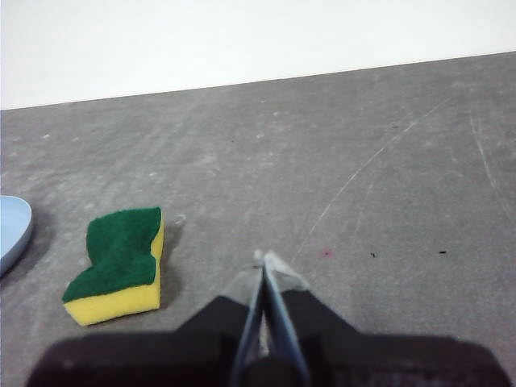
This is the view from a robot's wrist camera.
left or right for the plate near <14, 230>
Pretty sure it's left.
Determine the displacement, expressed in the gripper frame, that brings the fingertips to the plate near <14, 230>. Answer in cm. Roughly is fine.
It's 26 centimetres left, 11 centimetres down and 23 centimetres forward.
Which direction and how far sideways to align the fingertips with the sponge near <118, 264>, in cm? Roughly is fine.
Just about 11 centimetres left.
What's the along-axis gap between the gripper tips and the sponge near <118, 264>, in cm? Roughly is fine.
Roughly 13 centimetres ahead of the tips.
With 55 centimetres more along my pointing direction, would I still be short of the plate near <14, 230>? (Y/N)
N.
